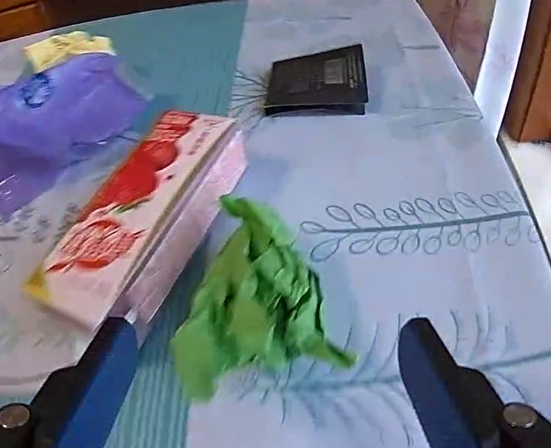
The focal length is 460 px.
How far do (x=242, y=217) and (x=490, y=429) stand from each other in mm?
153

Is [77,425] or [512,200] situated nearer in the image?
[77,425]

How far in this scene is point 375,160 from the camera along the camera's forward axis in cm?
28.1

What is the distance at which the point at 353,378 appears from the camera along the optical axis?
0.196 metres

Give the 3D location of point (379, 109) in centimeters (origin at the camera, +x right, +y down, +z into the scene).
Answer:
(7.4, -8.1, 31.2)

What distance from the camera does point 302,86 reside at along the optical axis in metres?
0.315

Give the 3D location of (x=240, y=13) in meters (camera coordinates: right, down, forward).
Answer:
(-0.036, -0.212, 0.428)

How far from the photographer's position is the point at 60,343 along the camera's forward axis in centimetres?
21.6

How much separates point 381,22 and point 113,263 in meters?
0.337

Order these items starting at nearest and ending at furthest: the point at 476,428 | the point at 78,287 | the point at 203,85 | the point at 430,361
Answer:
the point at 476,428
the point at 430,361
the point at 78,287
the point at 203,85

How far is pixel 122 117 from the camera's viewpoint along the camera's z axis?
30.1 cm

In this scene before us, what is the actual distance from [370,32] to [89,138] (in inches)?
10.30

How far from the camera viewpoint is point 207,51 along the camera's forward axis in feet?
1.265

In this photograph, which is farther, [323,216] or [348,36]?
[348,36]

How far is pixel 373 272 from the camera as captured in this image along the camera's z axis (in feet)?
0.758

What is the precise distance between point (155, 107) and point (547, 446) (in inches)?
13.17

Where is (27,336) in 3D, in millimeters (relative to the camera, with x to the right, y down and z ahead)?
(-135, 63, 219)

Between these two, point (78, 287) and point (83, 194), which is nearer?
point (78, 287)

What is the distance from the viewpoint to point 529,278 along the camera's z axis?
0.217 meters

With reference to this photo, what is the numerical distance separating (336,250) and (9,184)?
8.84 inches

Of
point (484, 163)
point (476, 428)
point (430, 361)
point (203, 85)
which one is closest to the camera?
point (476, 428)

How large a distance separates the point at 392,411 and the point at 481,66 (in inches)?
22.54

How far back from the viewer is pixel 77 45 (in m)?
0.336
